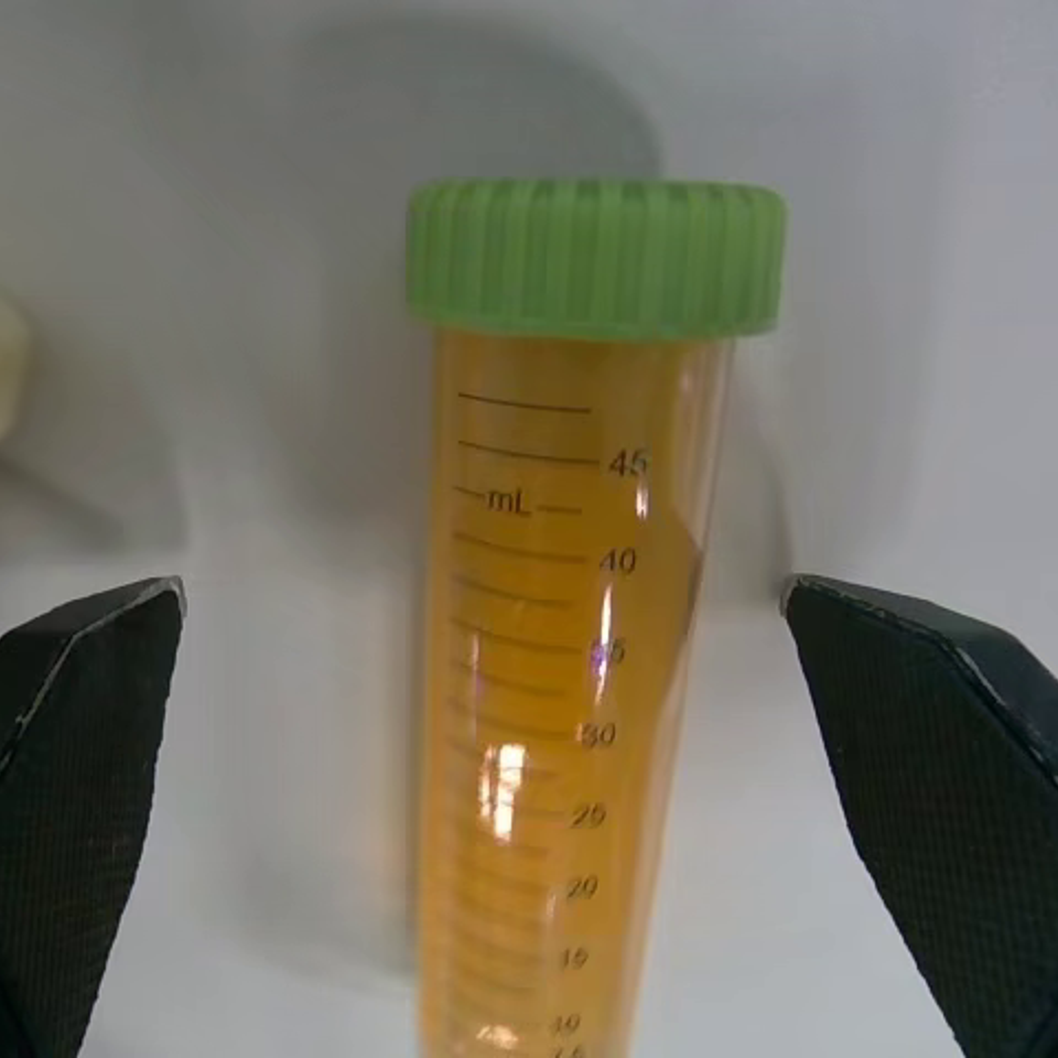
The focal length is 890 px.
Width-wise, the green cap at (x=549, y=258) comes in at 14 mm.
